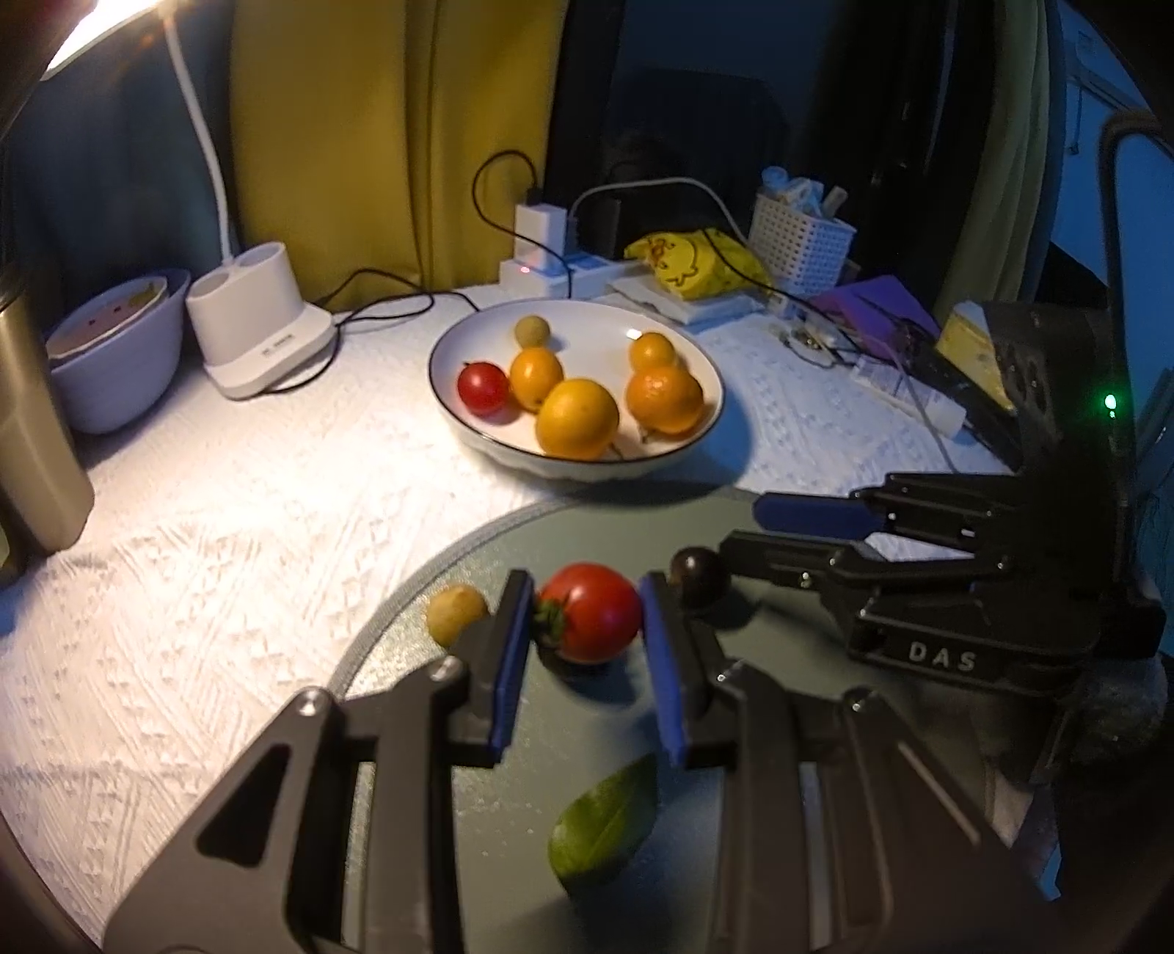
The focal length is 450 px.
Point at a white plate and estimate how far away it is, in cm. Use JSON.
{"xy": [593, 336], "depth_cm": 32.3}
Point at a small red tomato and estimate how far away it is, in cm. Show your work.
Location: (588, 610)
Edges: (551, 578), (625, 647)
Size in pixels = √((625 - 551)² + (647 - 578)²) = 101 px
Real size ≈ 2.5 cm
Distance = focal length × real size / size in pixels = 450 × 2.5 / 101 = 11.1 cm
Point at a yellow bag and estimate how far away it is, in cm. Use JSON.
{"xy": [682, 260], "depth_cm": 36.5}
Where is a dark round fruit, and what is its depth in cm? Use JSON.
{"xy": [698, 574], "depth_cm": 15.9}
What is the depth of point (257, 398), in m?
0.246
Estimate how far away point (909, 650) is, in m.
0.090
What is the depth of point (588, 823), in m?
0.115
